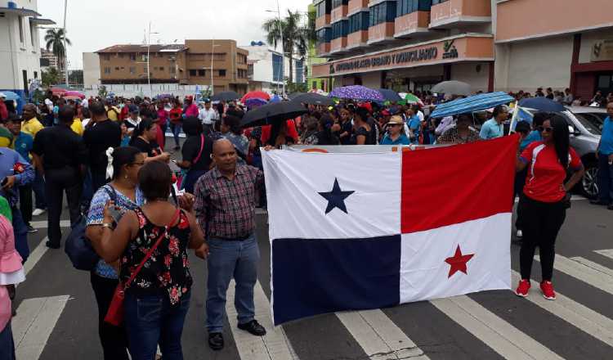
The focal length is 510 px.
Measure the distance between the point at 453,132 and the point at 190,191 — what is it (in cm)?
347

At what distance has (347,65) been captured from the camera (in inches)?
1801

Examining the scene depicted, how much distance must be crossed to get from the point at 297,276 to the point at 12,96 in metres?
19.5

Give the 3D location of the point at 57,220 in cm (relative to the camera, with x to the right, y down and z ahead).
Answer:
(-349, 57, 719)

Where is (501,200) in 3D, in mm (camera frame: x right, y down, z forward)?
(2044, 210, 5371)

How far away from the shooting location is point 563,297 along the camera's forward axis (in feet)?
17.9

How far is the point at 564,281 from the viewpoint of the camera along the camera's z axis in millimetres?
5969

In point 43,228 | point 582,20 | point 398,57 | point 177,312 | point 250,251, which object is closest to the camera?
point 177,312

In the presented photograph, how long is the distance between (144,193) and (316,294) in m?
2.33

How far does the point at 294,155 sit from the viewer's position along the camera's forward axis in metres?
4.61

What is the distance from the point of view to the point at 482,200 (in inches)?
207

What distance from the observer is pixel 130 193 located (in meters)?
3.39

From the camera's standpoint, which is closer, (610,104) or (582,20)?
(610,104)

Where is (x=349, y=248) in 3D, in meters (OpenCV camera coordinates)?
(0.40, 0.64, 4.81)

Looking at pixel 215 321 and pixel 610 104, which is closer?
pixel 215 321

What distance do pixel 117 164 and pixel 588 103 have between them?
1908 centimetres

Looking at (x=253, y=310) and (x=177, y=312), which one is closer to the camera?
(x=177, y=312)

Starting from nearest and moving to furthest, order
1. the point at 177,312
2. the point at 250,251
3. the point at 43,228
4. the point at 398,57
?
1. the point at 177,312
2. the point at 250,251
3. the point at 43,228
4. the point at 398,57

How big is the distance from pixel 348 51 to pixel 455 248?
4522 centimetres

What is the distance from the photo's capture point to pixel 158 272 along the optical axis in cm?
288

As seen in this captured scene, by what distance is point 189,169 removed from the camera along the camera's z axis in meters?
6.56

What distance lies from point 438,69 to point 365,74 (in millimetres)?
13143

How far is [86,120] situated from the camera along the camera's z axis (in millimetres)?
11102
